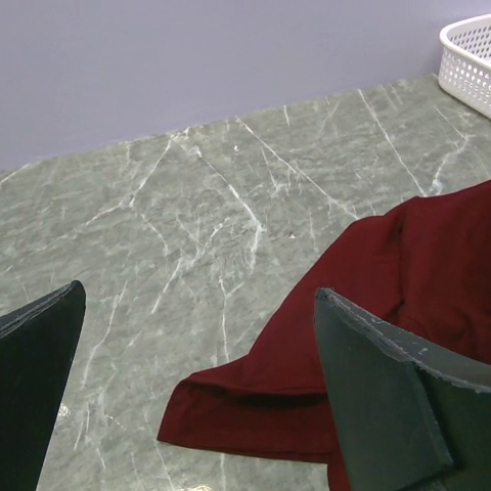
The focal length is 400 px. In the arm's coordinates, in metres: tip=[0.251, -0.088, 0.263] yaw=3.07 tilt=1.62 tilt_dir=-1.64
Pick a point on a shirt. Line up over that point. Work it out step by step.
Shirt: pixel (419, 275)
Where the gripper would land: (218, 470)
Error right in the image ~ 0.200 m
Error up in the image ~ 0.161 m
Image right, in the arm's axes = (cos(yaw), sin(yaw)) = (cos(3.07), sin(3.07)) = (-0.997, 0.072)
Image up, in the arm's axes = (-sin(yaw), cos(yaw)) = (-0.072, -0.997)
Move = error right * image right + error up * image up = 0.200 * (-0.997, 0.072) + 0.161 * (-0.072, -0.997) = (-0.211, -0.146) m
New position = tip + move = (0.251, -0.088) + (-0.211, -0.146) = (0.040, -0.234) m
Length of the move = sqrt((-0.211)**2 + (-0.146)**2) = 0.257 m
Already lined up (within 0.02 m)? 0.257 >= 0.02, so no
